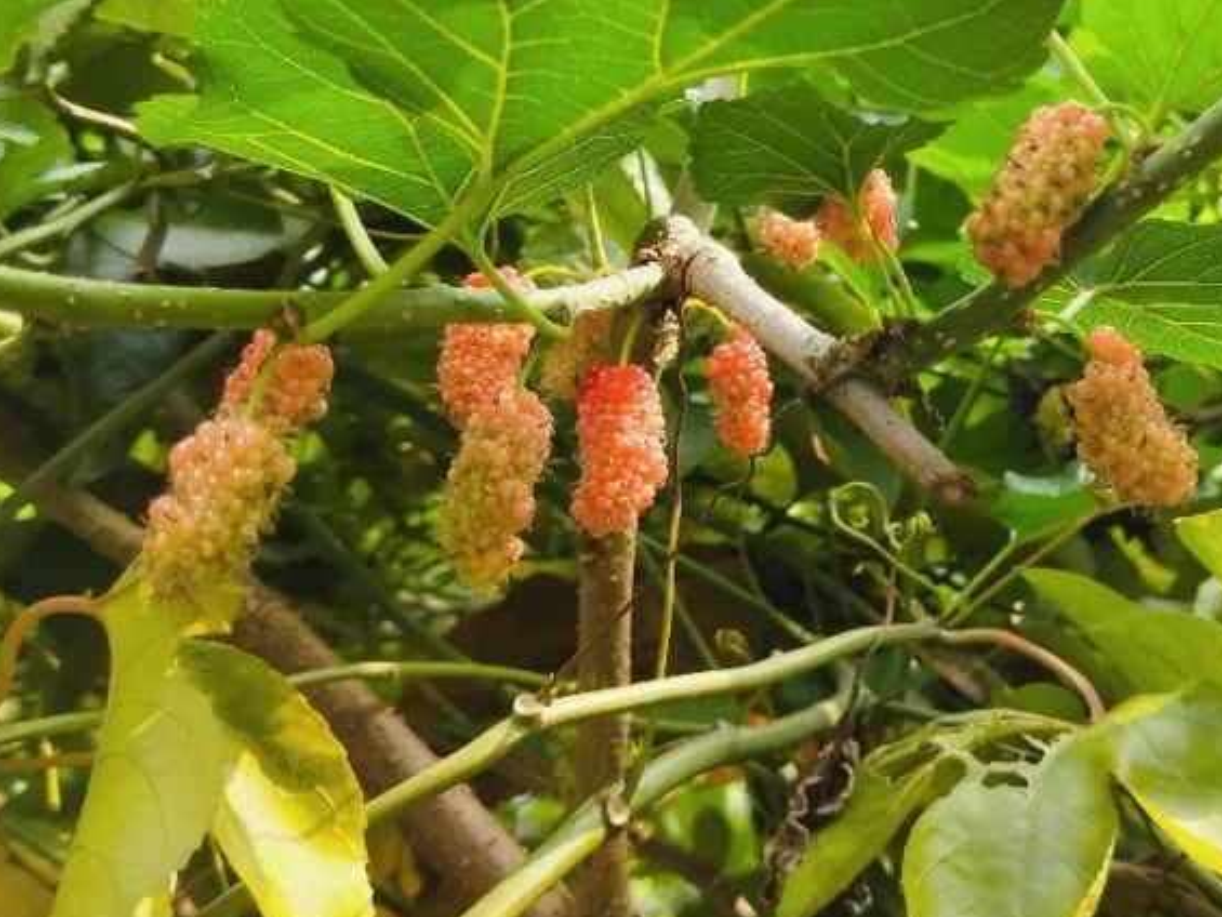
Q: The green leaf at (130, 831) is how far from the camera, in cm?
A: 22.2 centimetres or so.
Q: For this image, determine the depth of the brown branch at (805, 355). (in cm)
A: Close to 27.6 centimetres.
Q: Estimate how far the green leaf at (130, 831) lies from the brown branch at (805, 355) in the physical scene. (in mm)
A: About 101 millimetres, straight-line.
